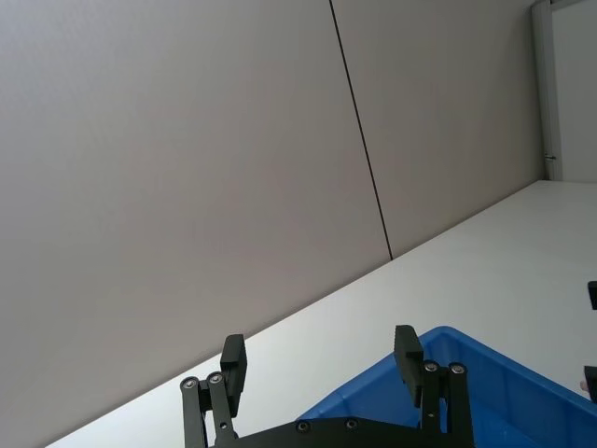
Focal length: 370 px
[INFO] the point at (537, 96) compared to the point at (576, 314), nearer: the point at (576, 314)
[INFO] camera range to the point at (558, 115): 68.9 cm
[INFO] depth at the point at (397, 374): 31.5 cm
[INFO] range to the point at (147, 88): 44.3 cm
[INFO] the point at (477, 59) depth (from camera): 65.7 cm
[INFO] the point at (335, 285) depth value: 60.4 cm
